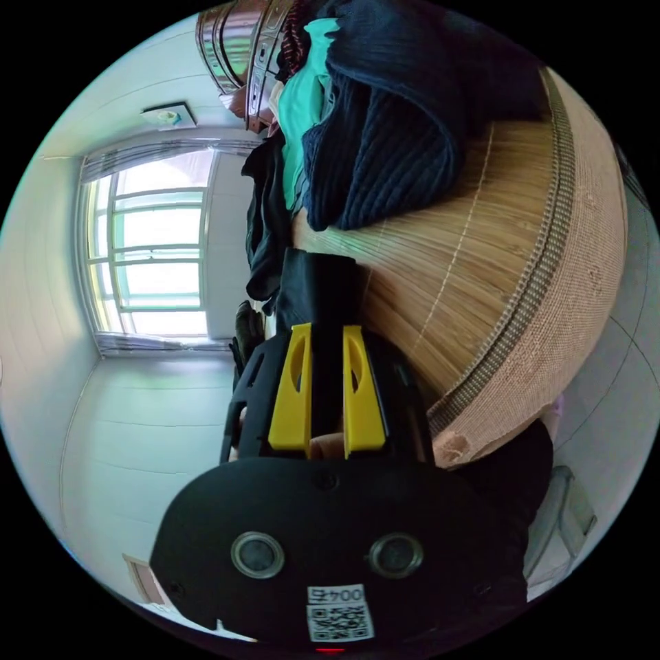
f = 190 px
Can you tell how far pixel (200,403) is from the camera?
Pixel (200,403) lies at roughly 2.190 metres from the camera.
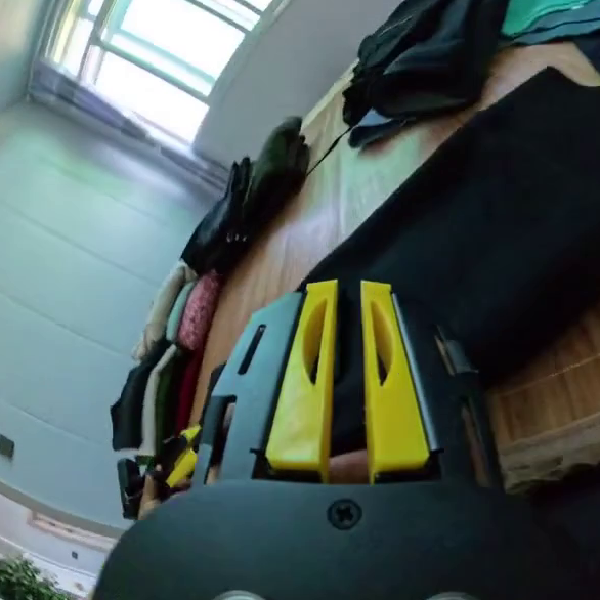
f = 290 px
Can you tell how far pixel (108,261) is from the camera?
Pixel (108,261) lies at roughly 2.038 metres from the camera.
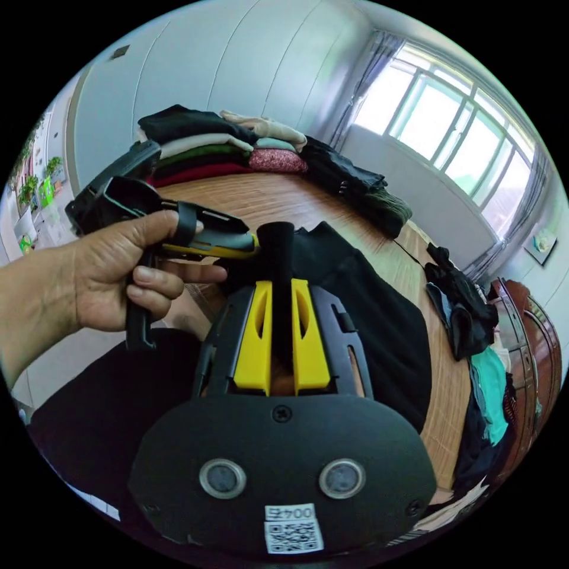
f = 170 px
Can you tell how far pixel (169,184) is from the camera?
Pixel (169,184) lies at roughly 0.429 metres from the camera.
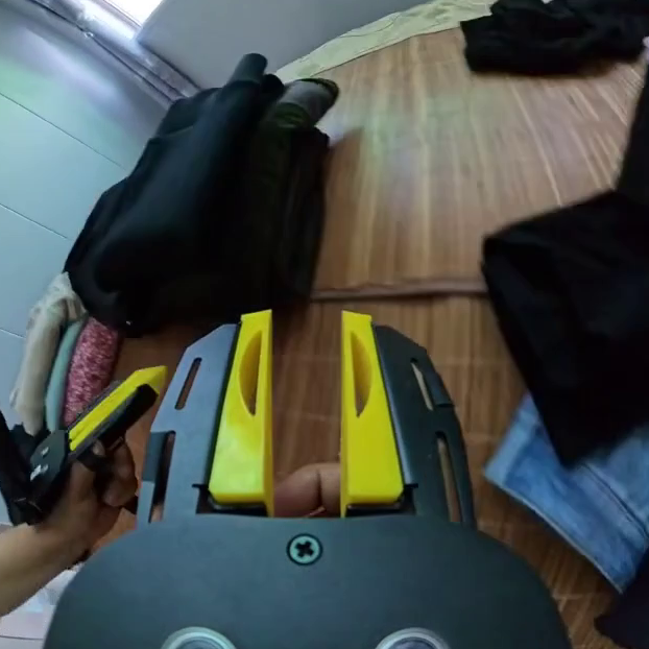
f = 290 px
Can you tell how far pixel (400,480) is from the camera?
Pixel (400,480) lies at roughly 0.063 metres from the camera.
